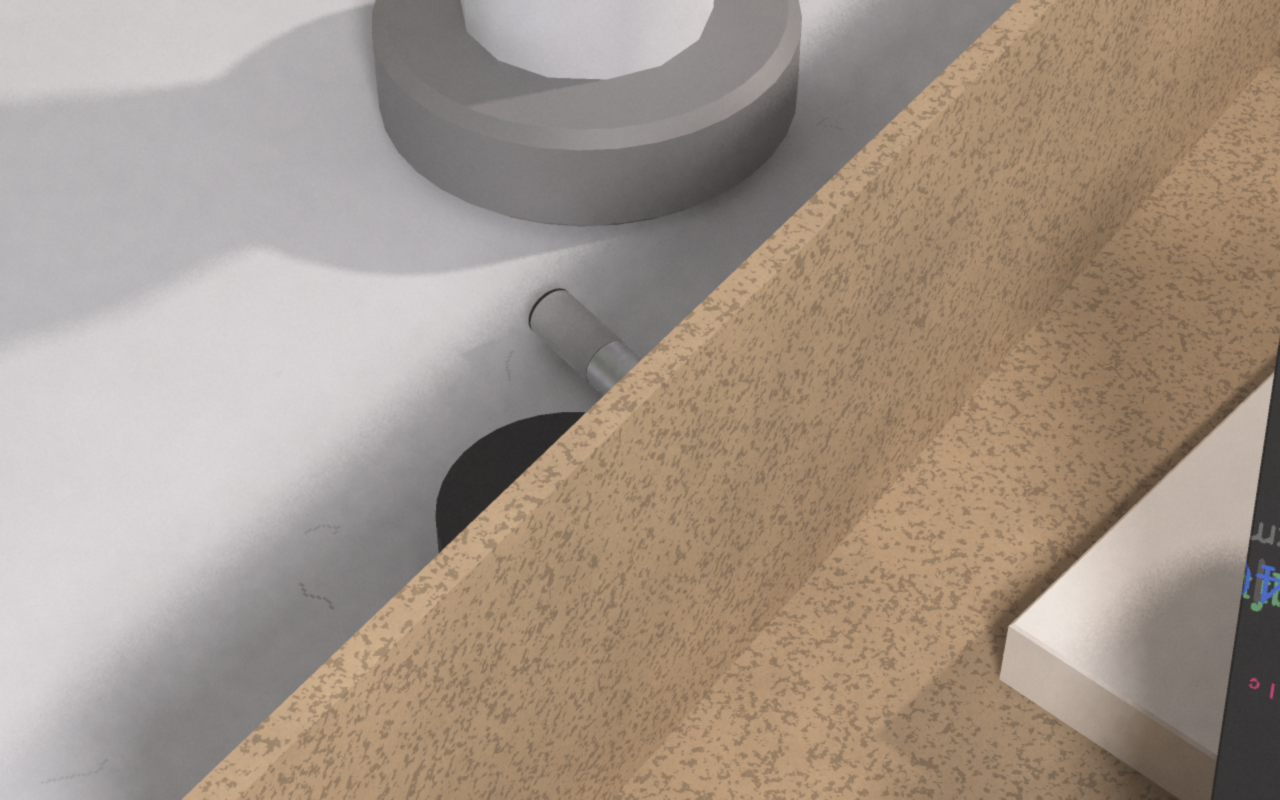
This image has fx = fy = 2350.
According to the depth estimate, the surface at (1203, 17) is 25 inches from the camera.
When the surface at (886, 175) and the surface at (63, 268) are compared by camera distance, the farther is the surface at (63, 268).
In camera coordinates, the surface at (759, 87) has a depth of 26 inches.
